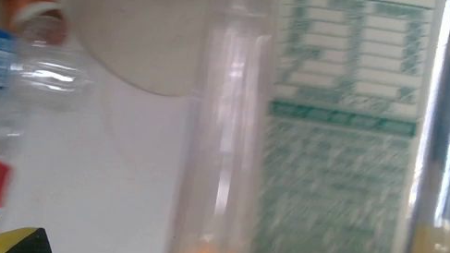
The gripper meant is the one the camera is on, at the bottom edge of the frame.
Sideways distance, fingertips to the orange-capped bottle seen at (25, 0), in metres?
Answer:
Left 0.202 metres.
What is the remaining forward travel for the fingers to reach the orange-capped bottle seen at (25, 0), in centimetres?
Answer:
30.1 centimetres.
